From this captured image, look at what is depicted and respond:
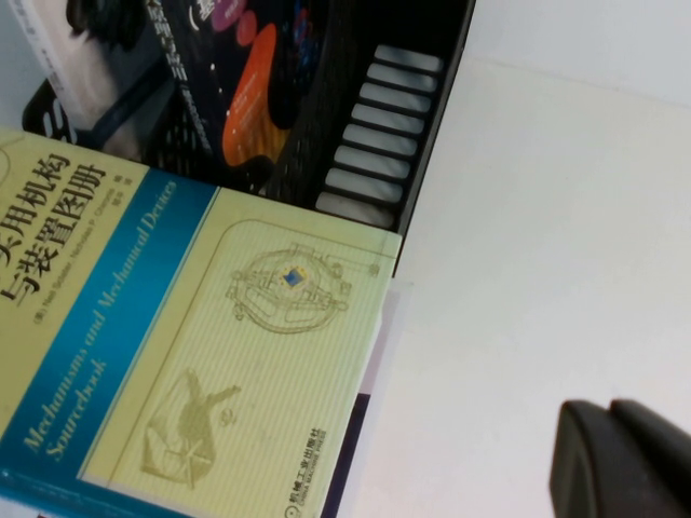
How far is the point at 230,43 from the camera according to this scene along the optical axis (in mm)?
390

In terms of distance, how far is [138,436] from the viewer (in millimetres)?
316

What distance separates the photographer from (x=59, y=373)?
0.329 meters

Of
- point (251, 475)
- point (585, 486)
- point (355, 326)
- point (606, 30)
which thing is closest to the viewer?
point (585, 486)

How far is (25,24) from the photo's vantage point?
384 millimetres

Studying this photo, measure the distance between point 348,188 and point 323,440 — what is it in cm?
24.5

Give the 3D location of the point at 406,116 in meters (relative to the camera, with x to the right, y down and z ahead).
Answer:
(0.053, -0.131, 0.548)

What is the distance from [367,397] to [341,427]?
6.8cm

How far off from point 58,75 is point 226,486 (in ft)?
0.919

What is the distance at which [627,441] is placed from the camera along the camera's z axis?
98 millimetres

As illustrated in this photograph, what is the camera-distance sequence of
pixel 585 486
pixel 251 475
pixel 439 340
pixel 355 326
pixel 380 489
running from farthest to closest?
pixel 439 340 > pixel 380 489 > pixel 355 326 > pixel 251 475 > pixel 585 486

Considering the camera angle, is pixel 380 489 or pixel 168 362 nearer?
pixel 168 362

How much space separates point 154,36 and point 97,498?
32.9 centimetres

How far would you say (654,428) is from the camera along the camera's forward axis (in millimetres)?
103

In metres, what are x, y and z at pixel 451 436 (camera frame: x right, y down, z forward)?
(0.070, 0.106, 0.426)

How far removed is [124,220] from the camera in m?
0.372

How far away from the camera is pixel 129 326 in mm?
342

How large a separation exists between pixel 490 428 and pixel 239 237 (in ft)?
0.675

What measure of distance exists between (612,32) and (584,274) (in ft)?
0.644

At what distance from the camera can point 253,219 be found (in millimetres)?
374

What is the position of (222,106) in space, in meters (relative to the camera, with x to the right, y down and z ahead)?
(-0.074, -0.102, 0.403)

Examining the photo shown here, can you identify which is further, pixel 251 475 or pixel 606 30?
pixel 606 30

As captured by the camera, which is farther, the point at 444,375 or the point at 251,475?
the point at 444,375
